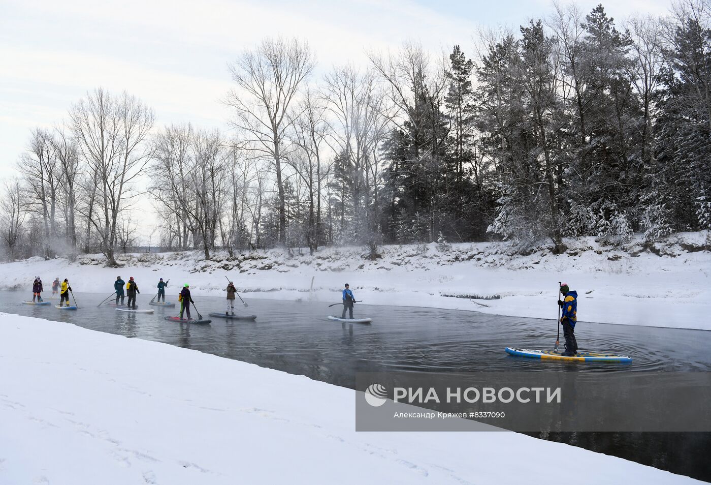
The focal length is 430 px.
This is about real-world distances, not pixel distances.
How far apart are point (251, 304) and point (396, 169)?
19366 millimetres

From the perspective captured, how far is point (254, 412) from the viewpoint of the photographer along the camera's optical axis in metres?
6.23

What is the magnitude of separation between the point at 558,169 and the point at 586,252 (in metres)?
6.85

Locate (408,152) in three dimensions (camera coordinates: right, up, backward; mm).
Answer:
(4864, 8294, -39938)

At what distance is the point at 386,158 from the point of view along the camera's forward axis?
40.9m

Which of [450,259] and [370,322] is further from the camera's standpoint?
[450,259]

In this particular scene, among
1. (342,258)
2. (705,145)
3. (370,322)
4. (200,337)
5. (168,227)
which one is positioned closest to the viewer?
(200,337)

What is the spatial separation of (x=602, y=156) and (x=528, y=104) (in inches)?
249

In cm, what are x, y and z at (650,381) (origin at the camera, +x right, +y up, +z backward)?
(670, -314, -980)

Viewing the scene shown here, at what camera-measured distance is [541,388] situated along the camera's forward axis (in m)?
9.21

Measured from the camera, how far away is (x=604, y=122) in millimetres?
31109

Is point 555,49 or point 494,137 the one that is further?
point 494,137

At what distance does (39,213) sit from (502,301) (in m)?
53.9

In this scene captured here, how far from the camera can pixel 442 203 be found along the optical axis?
3681 centimetres

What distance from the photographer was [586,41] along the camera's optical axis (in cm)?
3091

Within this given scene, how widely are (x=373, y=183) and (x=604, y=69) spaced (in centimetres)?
2008

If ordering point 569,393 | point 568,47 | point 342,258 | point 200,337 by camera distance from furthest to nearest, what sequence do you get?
point 342,258, point 568,47, point 200,337, point 569,393

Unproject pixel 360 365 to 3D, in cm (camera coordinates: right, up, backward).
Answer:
(14, -315, -1108)

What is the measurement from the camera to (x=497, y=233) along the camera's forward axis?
103ft

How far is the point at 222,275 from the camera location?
3822 cm

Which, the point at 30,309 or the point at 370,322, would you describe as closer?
the point at 370,322

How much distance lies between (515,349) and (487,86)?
32.2 meters

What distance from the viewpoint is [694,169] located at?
24422 mm
